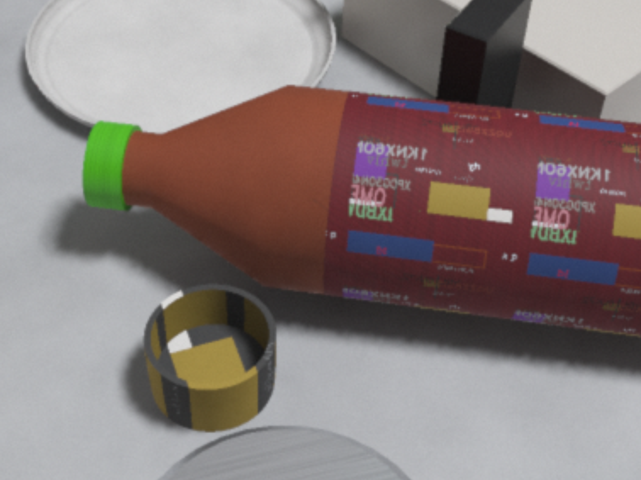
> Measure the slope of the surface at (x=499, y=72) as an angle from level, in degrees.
Around 90 degrees
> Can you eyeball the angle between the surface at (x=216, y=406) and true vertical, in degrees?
Around 1 degree
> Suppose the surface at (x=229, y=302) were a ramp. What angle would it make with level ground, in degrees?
Around 89 degrees
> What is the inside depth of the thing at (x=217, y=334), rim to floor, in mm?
Around 17mm
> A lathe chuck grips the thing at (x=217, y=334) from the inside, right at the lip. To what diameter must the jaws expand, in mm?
Around 37mm
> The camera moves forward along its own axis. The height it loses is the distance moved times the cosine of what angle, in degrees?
Around 43 degrees
